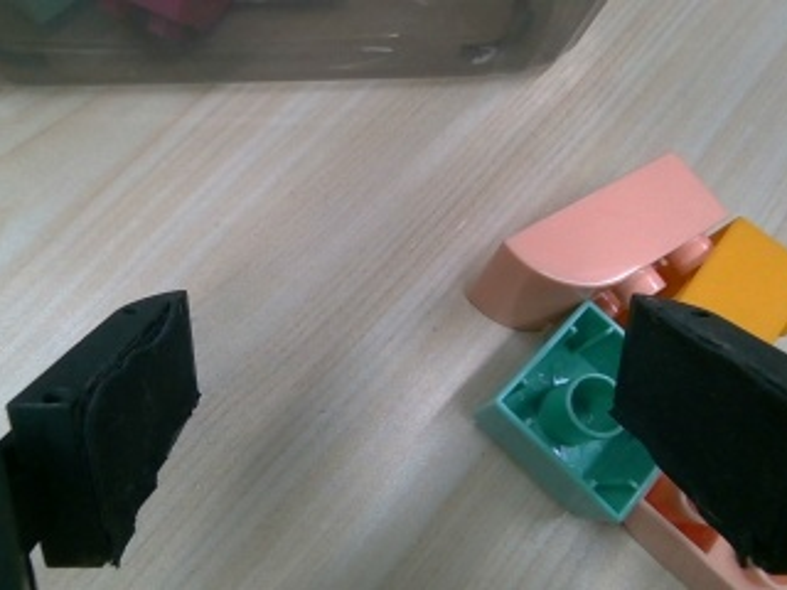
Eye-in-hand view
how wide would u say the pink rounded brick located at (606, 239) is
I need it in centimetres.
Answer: 2.4cm
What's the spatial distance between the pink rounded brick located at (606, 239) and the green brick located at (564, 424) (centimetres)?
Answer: 3.9cm
